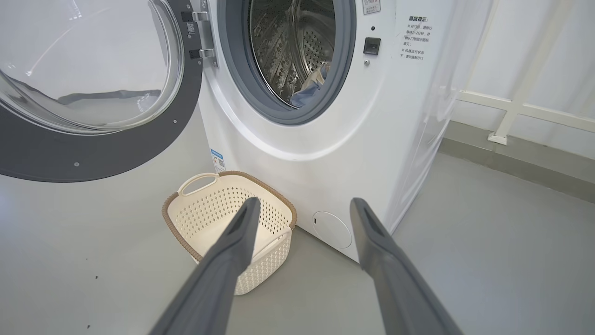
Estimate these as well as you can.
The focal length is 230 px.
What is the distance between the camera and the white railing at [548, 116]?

77.0cm

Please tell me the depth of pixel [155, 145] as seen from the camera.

52.1cm

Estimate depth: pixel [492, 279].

48.7cm

